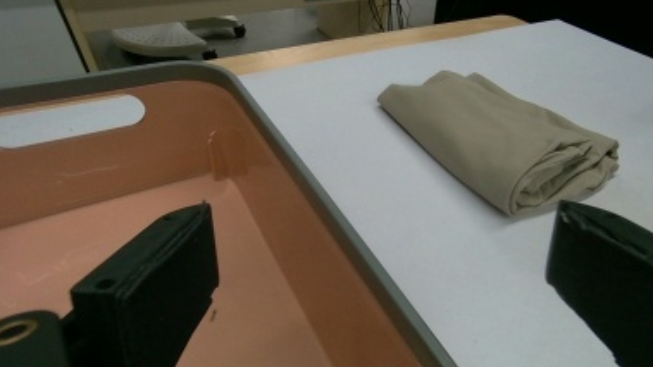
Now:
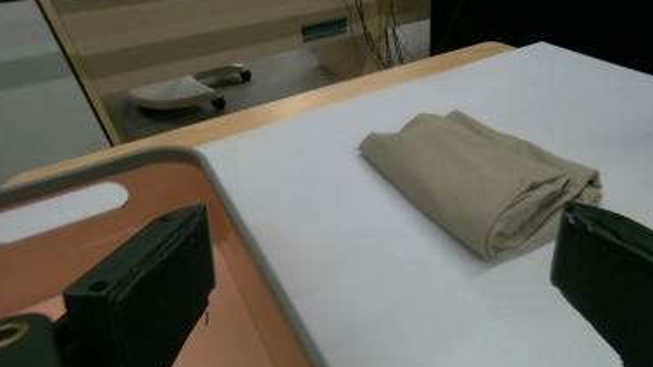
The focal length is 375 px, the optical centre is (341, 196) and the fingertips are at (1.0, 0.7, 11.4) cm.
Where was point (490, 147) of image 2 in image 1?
[512, 109]
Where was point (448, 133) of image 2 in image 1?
[472, 91]
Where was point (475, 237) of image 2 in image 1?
[498, 192]
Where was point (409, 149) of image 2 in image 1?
[433, 102]
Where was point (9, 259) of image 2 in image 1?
[14, 164]
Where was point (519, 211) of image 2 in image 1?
[546, 168]
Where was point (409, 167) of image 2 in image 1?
[432, 120]
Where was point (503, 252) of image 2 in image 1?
[525, 209]
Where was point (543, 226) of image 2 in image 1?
[564, 188]
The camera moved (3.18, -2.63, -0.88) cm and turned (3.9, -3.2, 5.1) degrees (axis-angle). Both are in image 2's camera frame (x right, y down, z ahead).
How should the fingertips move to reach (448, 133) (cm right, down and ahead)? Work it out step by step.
Same point in image 1: (472, 91)
Lens distortion: small
Without the rotation = (472, 91) rotated by (-3.9, 3.2, -5.1) degrees = (485, 104)
Shift in x = 485 - 448 = 37 px
Pixels from centre = 485 - 341 = 144 px
Depth = (focal length · move right - pixels from centre · move ahead) / shift = (375 · 3.18 - 144 · (-0.88)) / 37 = (1192.5 - (-126.72)) / 37 = 1319.22 / 37 = 35.7 cm
Right of the camera = (x - centre x) · depth / focal length = (448 - 341) · 35.7 / 375 = 10.2 cm
Down from the camera = (y - centre y) · depth / focal length = (133 - 196) · 35.7 / 375 = -6.0 cm
From the fingertips = (right, down, depth) - fingertips = (10.2, -6.0, 35.7) - (1.0, 0.7, 11.4) = (9.2, -6.7, 24.3) cm
Would the fingertips close on that exact spot? no
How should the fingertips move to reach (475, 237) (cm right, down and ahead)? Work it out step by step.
Same point in image 1: (498, 192)
Lens distortion: small
Without the rotation = (498, 192) rotated by (-3.9, 3.2, -5.1) degrees = (523, 202)
Shift in x = 523 - 475 = 48 px
Pixels from centre = 523 - 341 = 182 px
Depth = (focal length · move right - pixels from centre · move ahead) / shift = (375 · 3.18 - 182 · (-0.88)) / 48 = (1192.5 - (-160.16)) / 48 = 1352.66 / 48 = 28.2 cm
Right of the camera = (x - centre x) · depth / focal length = (475 - 341) · 28.2 / 375 = 10.1 cm
Down from the camera = (y - centre y) · depth / focal length = (237 - 196) · 28.2 / 375 = 3.1 cm
From the fingertips = (right, down, depth) - fingertips = (10.1, 3.1, 28.2) - (1.0, 0.7, 11.4) = (9.1, 2.4, 16.8) cm
Would the fingertips close on that exact spot? no
